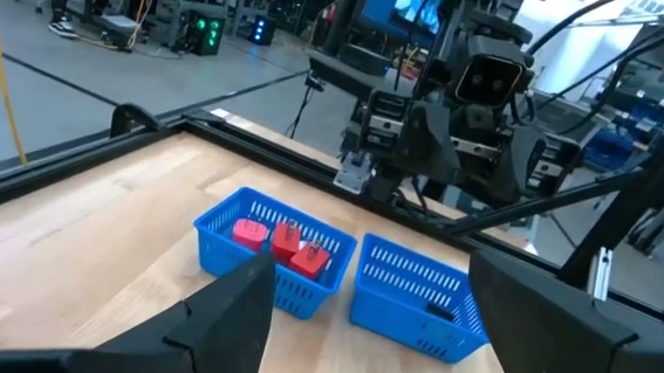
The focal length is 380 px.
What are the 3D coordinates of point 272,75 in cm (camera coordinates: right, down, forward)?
(-75.6, -140.6, 485.7)

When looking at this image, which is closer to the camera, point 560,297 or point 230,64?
point 560,297

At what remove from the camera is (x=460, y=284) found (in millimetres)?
466

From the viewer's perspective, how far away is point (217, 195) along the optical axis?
20.69 inches

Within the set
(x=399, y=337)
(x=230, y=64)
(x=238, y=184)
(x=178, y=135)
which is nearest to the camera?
(x=399, y=337)

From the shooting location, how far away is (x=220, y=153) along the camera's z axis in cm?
64.3

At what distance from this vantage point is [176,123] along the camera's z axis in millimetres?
646

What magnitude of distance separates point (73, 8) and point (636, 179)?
468.3 centimetres

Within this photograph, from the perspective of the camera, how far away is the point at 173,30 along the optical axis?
4.268 meters

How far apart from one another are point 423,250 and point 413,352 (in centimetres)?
22.6

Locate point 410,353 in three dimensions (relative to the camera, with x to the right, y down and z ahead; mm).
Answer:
(82, 176, 390)

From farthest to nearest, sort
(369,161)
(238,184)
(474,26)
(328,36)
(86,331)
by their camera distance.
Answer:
(328,36), (369,161), (238,184), (474,26), (86,331)

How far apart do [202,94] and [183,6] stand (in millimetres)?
1556

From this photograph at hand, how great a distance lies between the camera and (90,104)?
100.27 inches

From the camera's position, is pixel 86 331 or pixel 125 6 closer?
pixel 86 331

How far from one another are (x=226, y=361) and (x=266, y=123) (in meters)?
3.356

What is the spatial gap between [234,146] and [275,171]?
0.278ft

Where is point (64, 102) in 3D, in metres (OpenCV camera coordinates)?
(-1.715, -0.540, 2.447)

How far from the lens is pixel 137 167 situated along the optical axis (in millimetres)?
517

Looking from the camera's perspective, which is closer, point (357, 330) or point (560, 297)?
point (560, 297)

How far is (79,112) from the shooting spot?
7.862 ft

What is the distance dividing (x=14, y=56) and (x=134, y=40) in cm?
121.5

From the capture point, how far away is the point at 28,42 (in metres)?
3.080
